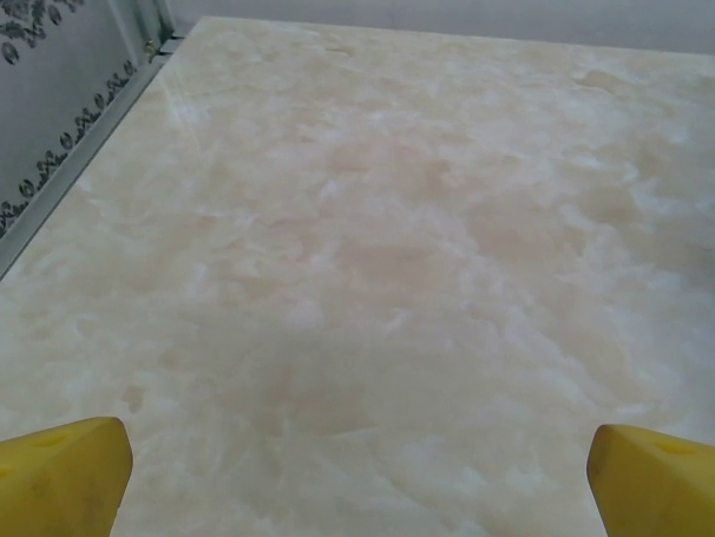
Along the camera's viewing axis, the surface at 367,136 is 13.3 inches out.
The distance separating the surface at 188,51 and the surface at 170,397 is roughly 12.8 inches.
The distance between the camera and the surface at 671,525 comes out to 2.8 inches.
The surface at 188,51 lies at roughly 16.3 inches from the camera.
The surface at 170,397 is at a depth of 8.8 inches.
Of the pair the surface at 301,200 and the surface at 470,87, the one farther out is the surface at 470,87.
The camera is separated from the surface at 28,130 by 14.5 inches.
